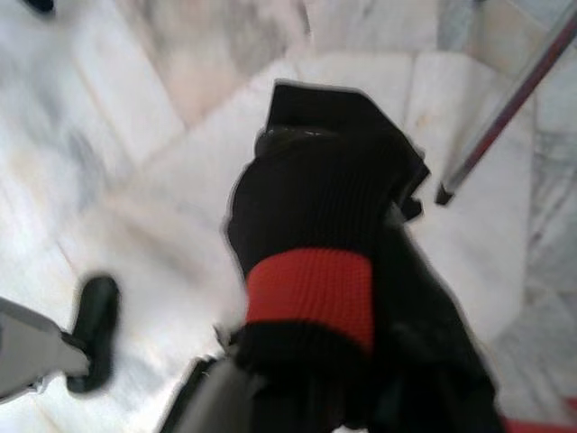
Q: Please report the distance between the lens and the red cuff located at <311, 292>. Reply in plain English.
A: The red cuff located at <311, 292> lies at roughly 7.7 centimeters from the camera.
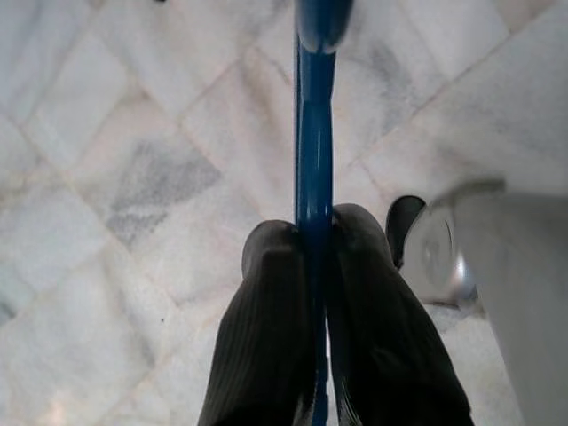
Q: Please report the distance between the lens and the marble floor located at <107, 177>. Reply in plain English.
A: The marble floor located at <107, 177> lies at roughly 71.6 centimeters from the camera.
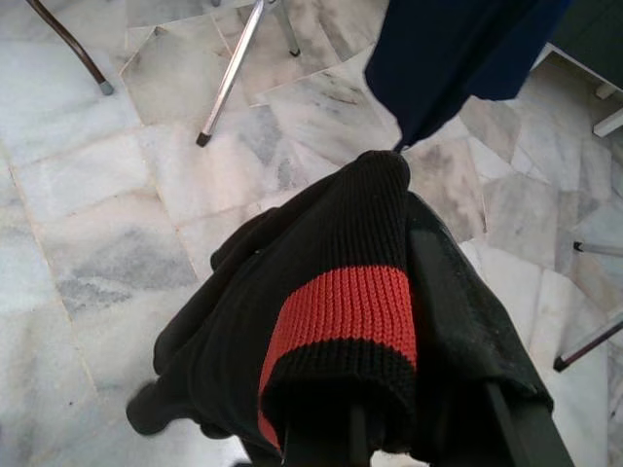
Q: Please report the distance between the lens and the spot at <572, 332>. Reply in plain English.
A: The spot at <572, 332> lies at roughly 111.8 centimeters from the camera.
